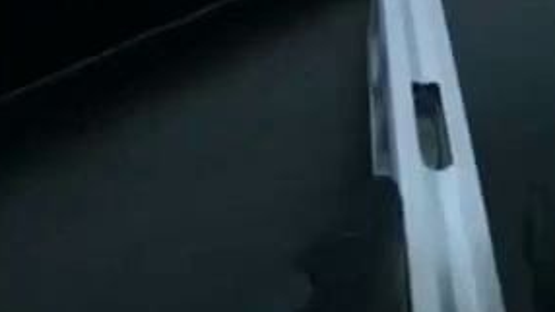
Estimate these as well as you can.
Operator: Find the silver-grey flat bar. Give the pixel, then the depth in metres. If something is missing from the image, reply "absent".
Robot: (414, 115), 0.117 meters
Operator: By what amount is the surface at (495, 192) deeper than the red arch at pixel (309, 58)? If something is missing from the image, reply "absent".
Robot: absent
